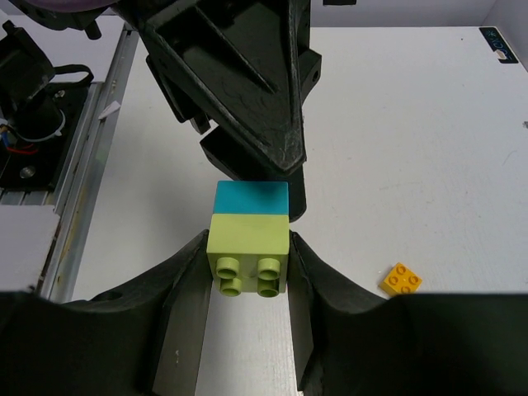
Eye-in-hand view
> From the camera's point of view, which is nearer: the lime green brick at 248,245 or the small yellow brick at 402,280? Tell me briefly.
The lime green brick.
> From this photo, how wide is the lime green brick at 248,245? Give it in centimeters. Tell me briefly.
roughly 3.1 cm
